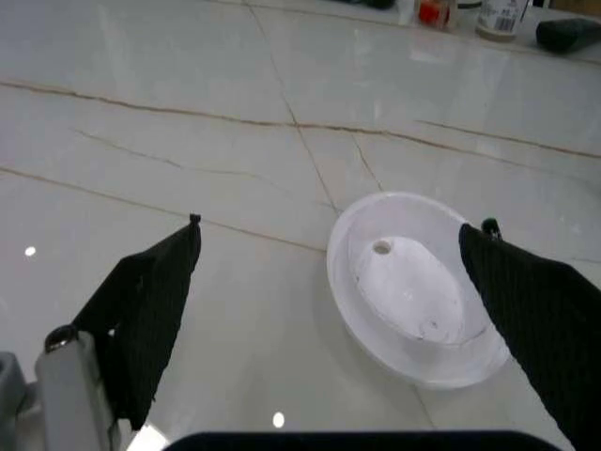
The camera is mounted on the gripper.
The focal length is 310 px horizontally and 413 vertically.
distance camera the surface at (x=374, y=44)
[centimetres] about 38.4 cm
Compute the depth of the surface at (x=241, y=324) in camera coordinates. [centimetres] about 15.0 cm
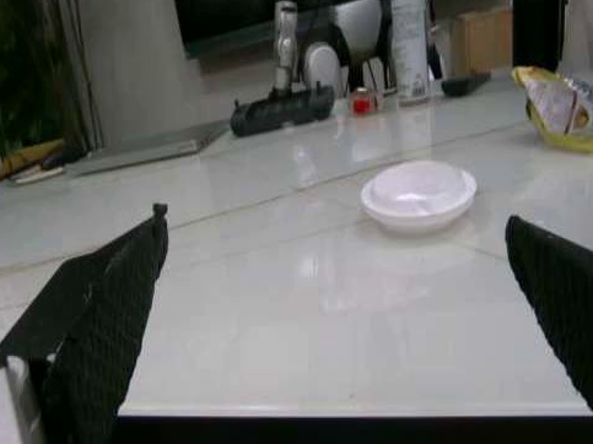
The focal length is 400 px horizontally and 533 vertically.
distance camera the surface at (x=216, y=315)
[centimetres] about 27.5 cm
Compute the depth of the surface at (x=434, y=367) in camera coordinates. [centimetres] about 19.5 cm
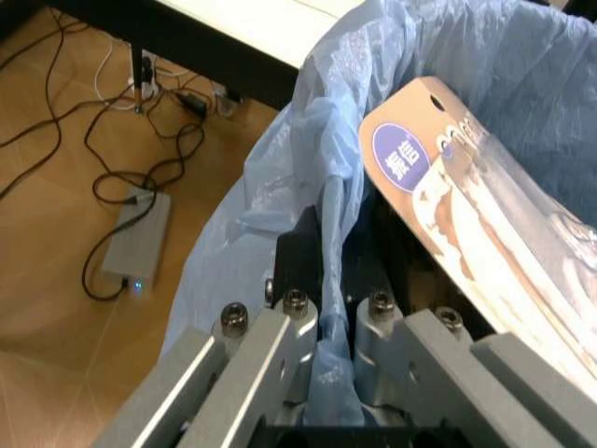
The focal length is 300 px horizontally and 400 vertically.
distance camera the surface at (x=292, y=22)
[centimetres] about 23.8 cm
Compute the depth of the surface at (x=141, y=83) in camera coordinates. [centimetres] about 115.3 cm
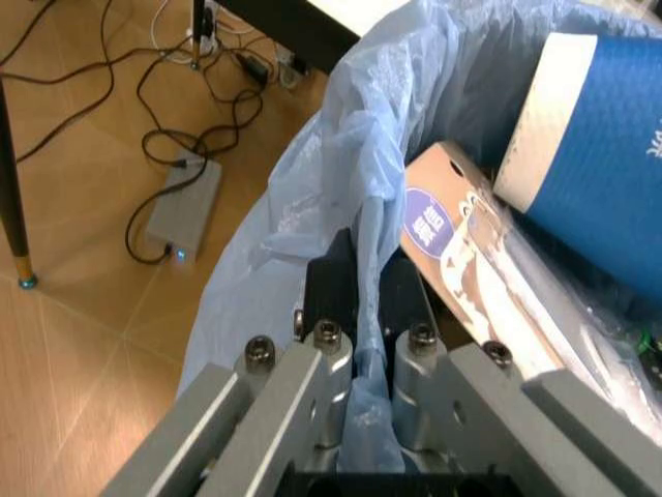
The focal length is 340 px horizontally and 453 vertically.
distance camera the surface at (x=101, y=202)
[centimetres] about 92.4 cm
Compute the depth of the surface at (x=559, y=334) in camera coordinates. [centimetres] about 17.3 cm
